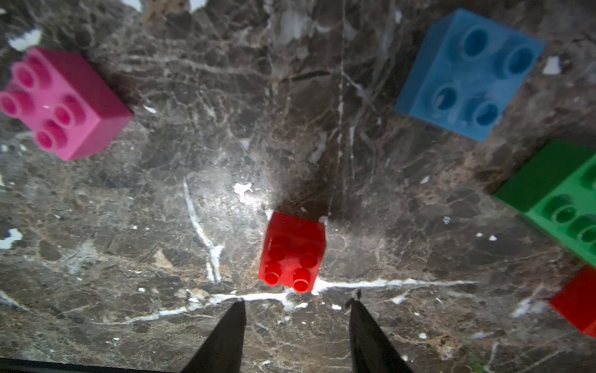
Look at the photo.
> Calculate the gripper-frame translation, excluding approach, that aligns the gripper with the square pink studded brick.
10.0 cm left; 8.3 cm up
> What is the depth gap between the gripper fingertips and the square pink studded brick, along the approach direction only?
3.1 cm
